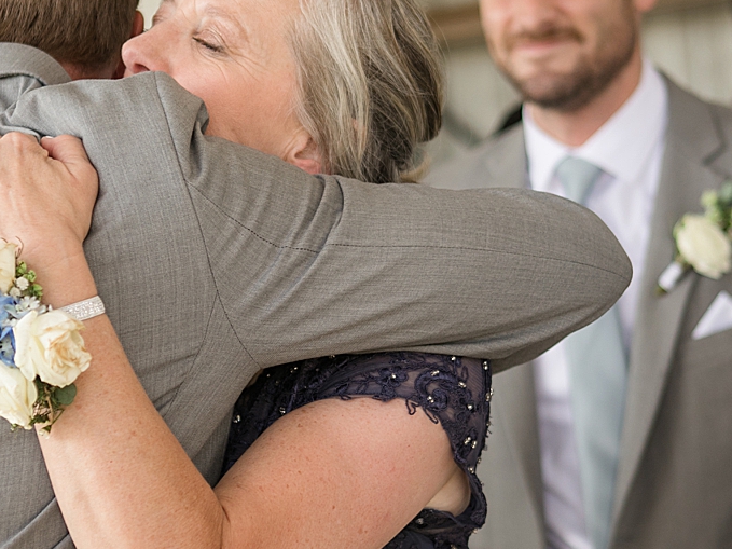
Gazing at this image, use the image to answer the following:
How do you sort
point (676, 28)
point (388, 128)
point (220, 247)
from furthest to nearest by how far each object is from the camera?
point (676, 28) → point (388, 128) → point (220, 247)

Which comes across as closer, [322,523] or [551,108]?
[322,523]

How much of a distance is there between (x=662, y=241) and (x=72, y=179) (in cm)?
143

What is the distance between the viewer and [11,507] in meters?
1.04

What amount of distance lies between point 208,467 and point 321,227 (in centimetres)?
25

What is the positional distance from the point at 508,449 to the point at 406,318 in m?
1.18

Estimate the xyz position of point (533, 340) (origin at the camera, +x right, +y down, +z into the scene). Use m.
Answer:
(0.16, 0.06, 1.26)

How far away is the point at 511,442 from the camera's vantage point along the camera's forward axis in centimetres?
228

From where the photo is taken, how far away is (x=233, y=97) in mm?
1396

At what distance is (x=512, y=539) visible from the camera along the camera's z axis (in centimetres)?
229

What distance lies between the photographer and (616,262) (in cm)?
131

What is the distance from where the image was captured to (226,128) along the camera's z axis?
139 cm

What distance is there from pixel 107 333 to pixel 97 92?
0.22m

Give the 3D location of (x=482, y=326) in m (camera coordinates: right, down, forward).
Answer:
(0.11, 0.05, 1.22)

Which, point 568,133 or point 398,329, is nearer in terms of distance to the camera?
point 398,329

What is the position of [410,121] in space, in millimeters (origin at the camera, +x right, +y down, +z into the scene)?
(51, -178, 1505)

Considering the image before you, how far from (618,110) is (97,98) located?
5.14 feet

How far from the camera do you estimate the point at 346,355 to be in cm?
124

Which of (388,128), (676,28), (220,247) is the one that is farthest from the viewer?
(676,28)

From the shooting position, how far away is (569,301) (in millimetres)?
1251

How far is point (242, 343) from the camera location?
1101 millimetres

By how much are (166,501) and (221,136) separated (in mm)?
518

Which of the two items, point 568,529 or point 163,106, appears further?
point 568,529
